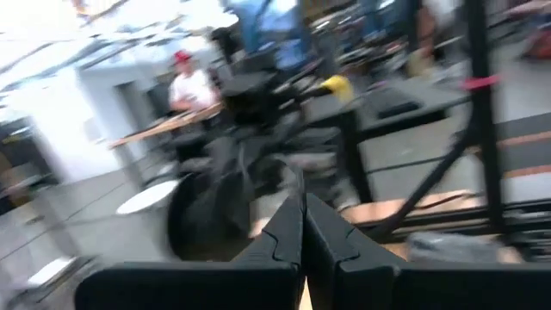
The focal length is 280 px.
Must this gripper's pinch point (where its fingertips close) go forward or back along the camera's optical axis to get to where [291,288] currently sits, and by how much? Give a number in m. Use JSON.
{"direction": "back", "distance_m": 0.075}

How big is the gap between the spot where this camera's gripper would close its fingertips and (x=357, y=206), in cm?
77.4

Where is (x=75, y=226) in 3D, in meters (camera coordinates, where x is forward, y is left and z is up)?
(3.940, 2.892, -0.991)

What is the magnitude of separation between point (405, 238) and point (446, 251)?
100 mm

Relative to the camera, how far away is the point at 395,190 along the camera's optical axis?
218.3 centimetres

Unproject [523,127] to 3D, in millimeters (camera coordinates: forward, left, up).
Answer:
(2390, -2135, 265)

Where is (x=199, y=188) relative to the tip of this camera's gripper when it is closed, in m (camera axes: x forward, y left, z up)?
(0.176, 0.090, -0.012)

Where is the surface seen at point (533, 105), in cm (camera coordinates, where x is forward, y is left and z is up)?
(270.8, -251.1, 51.1)

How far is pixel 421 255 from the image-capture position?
21.98 inches

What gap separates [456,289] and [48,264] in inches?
142.12

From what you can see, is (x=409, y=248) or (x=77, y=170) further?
(x=77, y=170)

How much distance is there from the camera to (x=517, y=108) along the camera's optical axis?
2785 mm

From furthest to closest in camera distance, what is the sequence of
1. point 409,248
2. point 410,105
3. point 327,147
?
point 410,105 → point 409,248 → point 327,147

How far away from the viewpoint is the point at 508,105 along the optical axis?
290.1 cm

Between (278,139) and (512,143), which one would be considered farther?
(512,143)

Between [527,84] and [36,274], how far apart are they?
5.63 metres

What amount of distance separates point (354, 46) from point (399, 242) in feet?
11.29

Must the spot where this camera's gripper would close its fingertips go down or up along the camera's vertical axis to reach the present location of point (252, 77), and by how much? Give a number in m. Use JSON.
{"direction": "up", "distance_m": 0.112}

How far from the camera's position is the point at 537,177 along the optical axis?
5.764 feet

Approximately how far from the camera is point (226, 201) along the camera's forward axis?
257mm

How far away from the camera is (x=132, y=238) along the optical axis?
3074mm

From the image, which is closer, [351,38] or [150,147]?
[351,38]

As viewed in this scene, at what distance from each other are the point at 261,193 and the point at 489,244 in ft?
1.64

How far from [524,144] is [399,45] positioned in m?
1.88

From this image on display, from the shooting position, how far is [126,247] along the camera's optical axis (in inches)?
114.90

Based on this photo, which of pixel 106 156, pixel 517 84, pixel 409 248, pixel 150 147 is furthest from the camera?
pixel 106 156

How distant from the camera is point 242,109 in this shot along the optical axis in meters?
0.29
